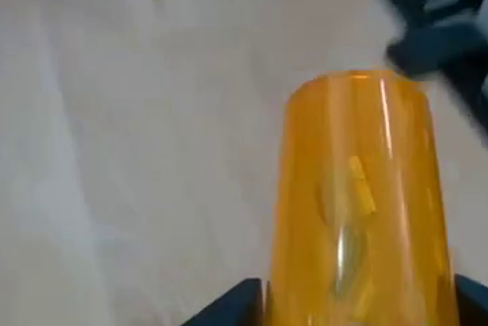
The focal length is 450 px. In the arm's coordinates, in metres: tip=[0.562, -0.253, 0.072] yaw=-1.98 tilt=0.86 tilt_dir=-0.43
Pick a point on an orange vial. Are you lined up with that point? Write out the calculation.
Orange vial: at (361, 209)
Where the gripper would land, going straight down: (349, 290)
Error right in the picture ≈ -0.001 m
Error up in the picture ≈ 0.006 m
Picture right, in the arm's axes = (cos(yaw), sin(yaw)) = (cos(-1.98), sin(-1.98)) = (-0.398, -0.917)
Picture up, in the arm's axes = (-sin(yaw), cos(yaw)) = (0.917, -0.398)
Move = error right · picture right + error up · picture up = -0.001 · (-0.398, -0.917) + 0.006 · (0.917, -0.398) = (0.006, -0.001) m
Target = tip + move = (0.562, -0.253) + (0.006, -0.001) = (0.568, -0.254) m
Distance to move = √(0.006² + (-0.001)²) = 0.006 m
Lined up (within 0.02 m)? 0.006 < 0.02, so yes
